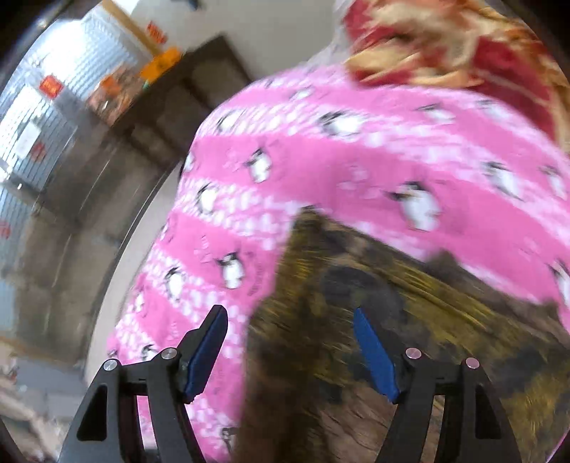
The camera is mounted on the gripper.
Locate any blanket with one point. (320, 160)
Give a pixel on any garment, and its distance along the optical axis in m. (392, 320), 0.172 m
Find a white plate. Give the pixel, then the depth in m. not in this picture
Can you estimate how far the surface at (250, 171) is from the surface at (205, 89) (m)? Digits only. 1.989
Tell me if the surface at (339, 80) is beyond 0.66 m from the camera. no
